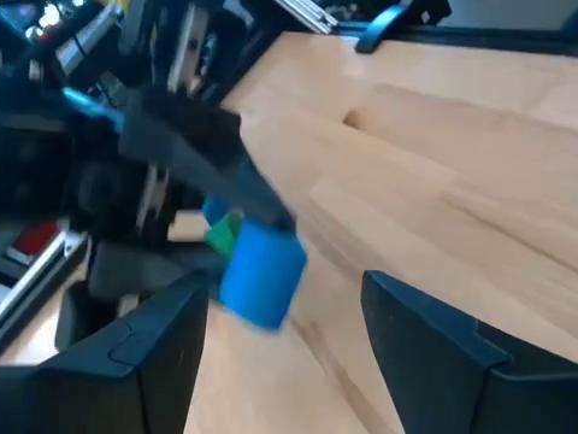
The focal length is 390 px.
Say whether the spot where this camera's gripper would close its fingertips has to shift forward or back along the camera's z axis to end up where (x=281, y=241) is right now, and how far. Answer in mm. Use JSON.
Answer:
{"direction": "forward", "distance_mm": 22}

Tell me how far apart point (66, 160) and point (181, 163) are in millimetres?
59

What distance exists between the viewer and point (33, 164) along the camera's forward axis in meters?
0.153

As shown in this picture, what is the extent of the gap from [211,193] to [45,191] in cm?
7.7

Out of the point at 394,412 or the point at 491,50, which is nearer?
the point at 394,412

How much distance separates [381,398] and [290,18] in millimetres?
472

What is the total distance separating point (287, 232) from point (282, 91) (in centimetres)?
33.8

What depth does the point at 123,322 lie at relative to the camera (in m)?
0.070

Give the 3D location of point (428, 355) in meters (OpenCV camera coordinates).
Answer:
(0.027, 0.027, 0.079)

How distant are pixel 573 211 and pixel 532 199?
0.019m

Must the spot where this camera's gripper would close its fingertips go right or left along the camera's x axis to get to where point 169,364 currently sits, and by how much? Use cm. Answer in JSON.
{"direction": "left", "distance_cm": 2.2}

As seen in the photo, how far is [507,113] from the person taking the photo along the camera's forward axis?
0.811 ft

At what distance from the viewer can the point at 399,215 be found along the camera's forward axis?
255 mm

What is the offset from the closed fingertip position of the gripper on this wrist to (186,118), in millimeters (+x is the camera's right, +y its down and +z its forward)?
(-44, -62, 54)

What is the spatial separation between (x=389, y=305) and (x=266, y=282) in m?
0.047

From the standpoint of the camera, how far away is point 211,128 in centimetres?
17.5

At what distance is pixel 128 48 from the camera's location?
15.3 centimetres

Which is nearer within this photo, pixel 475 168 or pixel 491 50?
pixel 475 168

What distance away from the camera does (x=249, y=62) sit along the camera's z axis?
0.536m

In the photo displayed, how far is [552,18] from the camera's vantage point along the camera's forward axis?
0.266 m

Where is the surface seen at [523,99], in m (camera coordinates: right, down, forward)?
(0.140, -0.071, 0.247)

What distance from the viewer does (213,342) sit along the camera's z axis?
0.292 meters

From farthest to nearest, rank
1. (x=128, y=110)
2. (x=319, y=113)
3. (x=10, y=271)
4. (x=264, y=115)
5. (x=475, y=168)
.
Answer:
(x=10, y=271)
(x=264, y=115)
(x=319, y=113)
(x=475, y=168)
(x=128, y=110)

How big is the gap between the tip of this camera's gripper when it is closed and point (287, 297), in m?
0.023

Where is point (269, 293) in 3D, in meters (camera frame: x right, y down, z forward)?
(-0.007, 0.025, 0.129)

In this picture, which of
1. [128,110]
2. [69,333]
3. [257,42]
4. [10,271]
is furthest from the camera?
[10,271]

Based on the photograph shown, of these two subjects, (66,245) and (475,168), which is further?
(66,245)
